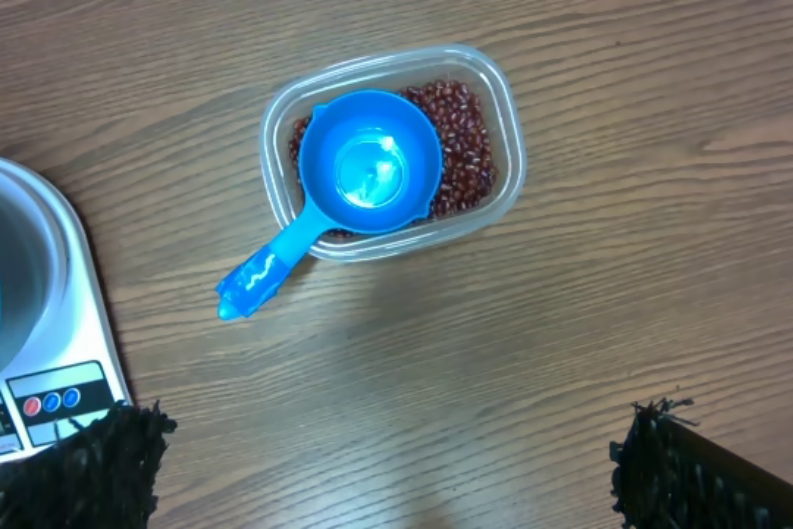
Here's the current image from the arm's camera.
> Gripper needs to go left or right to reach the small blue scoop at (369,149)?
Left
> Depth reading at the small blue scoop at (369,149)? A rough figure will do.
0.32 m
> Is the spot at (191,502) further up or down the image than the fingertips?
Down
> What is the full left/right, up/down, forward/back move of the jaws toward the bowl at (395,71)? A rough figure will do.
Left by 0.00 m, then up by 0.06 m, then forward by 0.25 m
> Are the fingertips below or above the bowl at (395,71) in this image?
Below
